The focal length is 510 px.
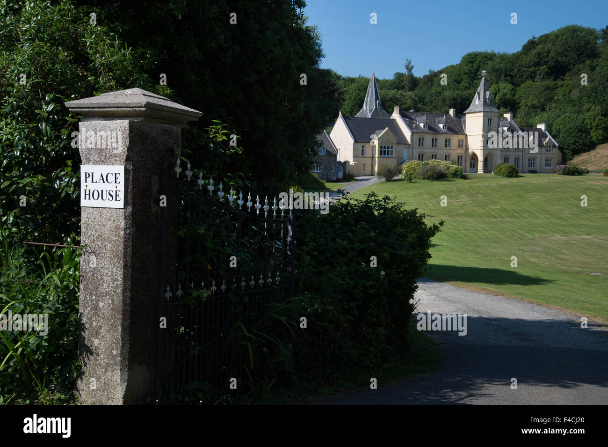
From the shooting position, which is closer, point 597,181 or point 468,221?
point 468,221

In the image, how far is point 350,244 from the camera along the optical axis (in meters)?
7.70

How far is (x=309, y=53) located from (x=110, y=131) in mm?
11721

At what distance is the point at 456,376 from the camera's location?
22.7 ft

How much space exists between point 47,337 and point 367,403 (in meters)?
3.25

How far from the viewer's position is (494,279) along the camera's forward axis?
1861 cm

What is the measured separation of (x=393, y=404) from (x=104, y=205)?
3.54 meters

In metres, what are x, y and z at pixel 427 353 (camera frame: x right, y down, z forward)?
(1.97, 2.06, 8.10)

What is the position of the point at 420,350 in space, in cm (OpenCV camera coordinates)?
(186, 203, 812)

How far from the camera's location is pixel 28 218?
5.97 m

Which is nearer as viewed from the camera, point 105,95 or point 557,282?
point 105,95

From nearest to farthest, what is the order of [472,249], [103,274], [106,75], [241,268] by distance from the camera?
[103,274] < [241,268] < [106,75] < [472,249]

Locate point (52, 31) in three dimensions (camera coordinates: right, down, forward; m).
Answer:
(-3.27, -2.50, 6.61)

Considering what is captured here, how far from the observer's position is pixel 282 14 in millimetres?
10461

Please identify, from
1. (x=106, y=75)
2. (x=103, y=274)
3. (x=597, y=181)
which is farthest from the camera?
(x=597, y=181)

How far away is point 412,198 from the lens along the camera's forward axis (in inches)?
1962

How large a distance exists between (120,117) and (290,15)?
751 centimetres

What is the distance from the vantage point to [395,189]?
5488cm

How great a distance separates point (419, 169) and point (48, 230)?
2349 inches

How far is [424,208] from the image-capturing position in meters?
44.8

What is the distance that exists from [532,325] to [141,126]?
31.4ft

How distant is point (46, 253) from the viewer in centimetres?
542
